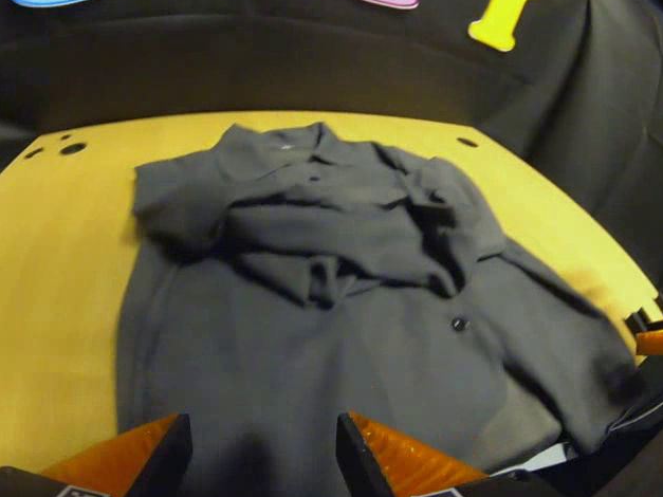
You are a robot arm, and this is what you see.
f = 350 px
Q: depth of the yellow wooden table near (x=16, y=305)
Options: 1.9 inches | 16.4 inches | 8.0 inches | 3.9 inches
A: 8.0 inches
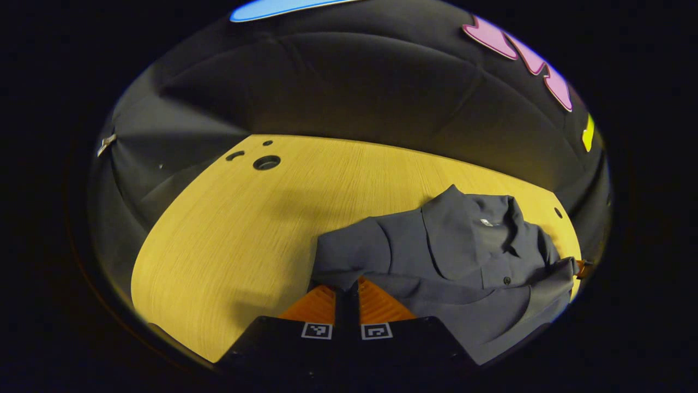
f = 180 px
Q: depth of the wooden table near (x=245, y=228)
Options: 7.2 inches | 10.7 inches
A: 7.2 inches
